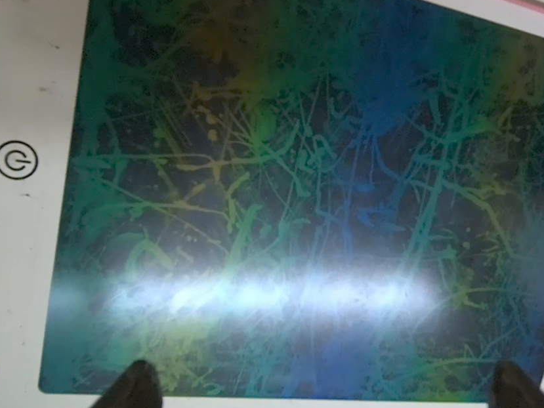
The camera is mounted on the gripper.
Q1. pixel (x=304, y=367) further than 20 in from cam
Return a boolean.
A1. false

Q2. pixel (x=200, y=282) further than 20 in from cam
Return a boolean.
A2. false

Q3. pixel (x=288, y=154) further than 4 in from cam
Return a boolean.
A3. true

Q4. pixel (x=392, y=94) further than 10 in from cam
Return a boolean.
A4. false

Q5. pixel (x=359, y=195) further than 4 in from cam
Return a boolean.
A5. true

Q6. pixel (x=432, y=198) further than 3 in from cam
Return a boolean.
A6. true

